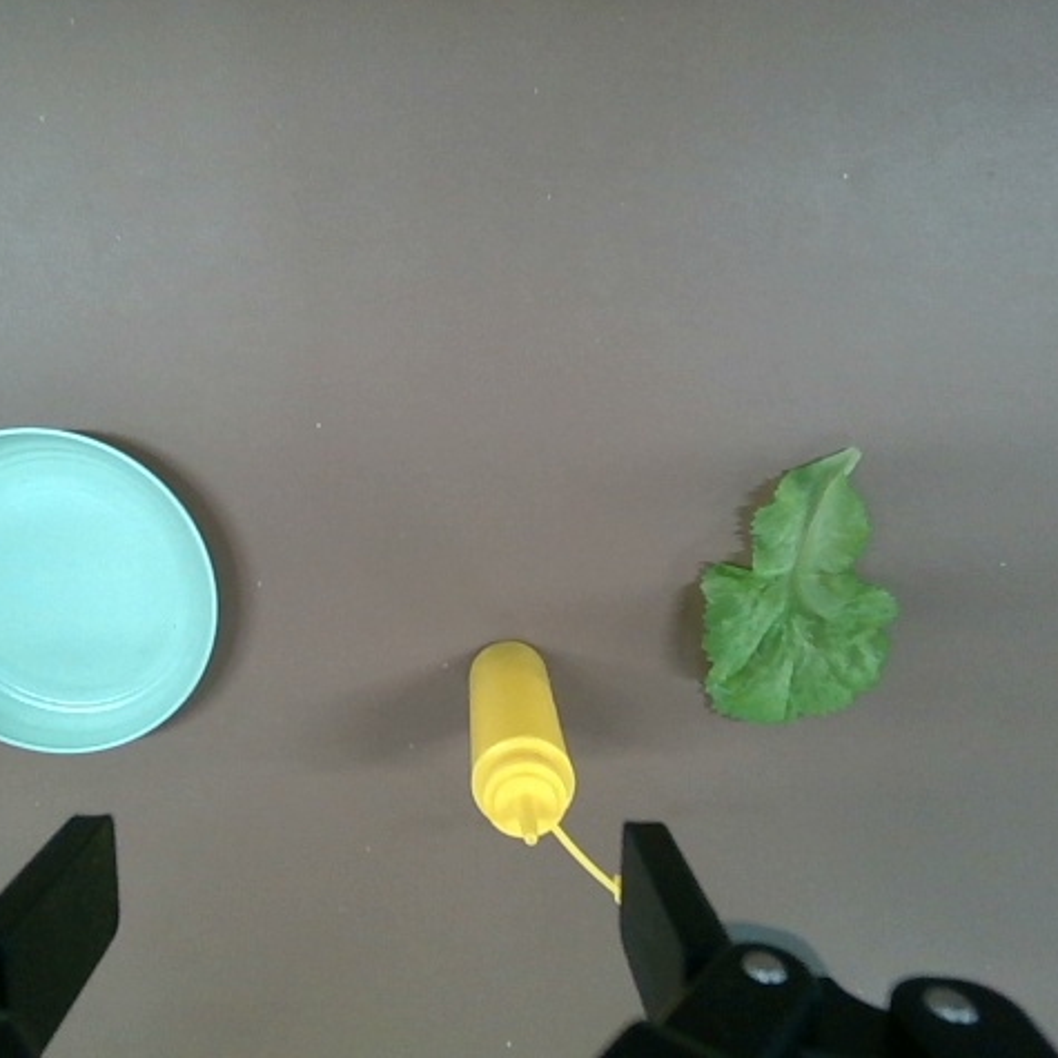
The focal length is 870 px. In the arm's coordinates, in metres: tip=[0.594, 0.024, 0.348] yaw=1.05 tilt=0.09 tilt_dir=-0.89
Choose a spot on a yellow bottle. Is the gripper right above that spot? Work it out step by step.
Yellow bottle: at (524, 780)
Where the gripper would land: (427, 509)
Offset right in the image ≈ 0.045 m
Offset up in the image ≈ -0.094 m
Image right, in the arm's axes = (cos(yaw), sin(yaw)) = (cos(1.05), sin(1.05)) = (0.498, 0.867)
Image up, in the arm's axes = (-sin(yaw), cos(yaw)) = (-0.867, 0.498)
Move = offset right * image right + offset up * image up = 0.045 * (0.498, 0.867) + (-0.094) * (-0.867, 0.498) = (0.104, -0.008) m
Goal = tip + move = (0.594, 0.024) + (0.104, -0.008) = (0.698, 0.016) m
Distance to move = sqrt(0.104^2 + (-0.008)^2) = 0.104 m
Lined up (within 0.02 m)? 0.104 >= 0.02, so no
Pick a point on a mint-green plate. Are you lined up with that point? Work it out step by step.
Mint-green plate: at (43, 569)
Where the gripper would land: (427, 509)
Offset right in the image ≈ -0.232 m
Offset up in the image ≈ -0.033 m
Image right, in the arm's axes = (cos(yaw), sin(yaw)) = (cos(1.05), sin(1.05)) = (0.498, 0.867)
Image up, in the arm's axes = (-sin(yaw), cos(yaw)) = (-0.867, 0.498)
Move = offset right * image right + offset up * image up = -0.232 * (0.498, 0.867) + (-0.033) * (-0.867, 0.498) = (-0.087, -0.218) m
Goal = tip + move = (0.594, 0.024) + (-0.087, -0.218) = (0.507, -0.194) m
Distance to move = sqrt((-0.087)^2 + (-0.218)^2) = 0.235 m
Lined up (within 0.02 m)? 0.235 >= 0.02, so no
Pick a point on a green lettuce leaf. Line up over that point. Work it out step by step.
Green lettuce leaf: at (796, 629)
Where the gripper would land: (427, 509)
Offset right in the image ≈ 0.217 m
Offset up in the image ≈ -0.074 m
Image right, in the arm's axes = (cos(yaw), sin(yaw)) = (cos(1.05), sin(1.05)) = (0.498, 0.867)
Image up, in the arm's axes = (-sin(yaw), cos(yaw)) = (-0.867, 0.498)
Move = offset right * image right + offset up * image up = 0.217 * (0.498, 0.867) + (-0.074) * (-0.867, 0.498) = (0.172, 0.151) m
Goal = tip + move = (0.594, 0.024) + (0.172, 0.151) = (0.766, 0.175) m
Distance to move = sqrt(0.172^2 + 0.151^2) = 0.229 m
Already lined up (within 0.02 m)? 0.229 >= 0.02, so no
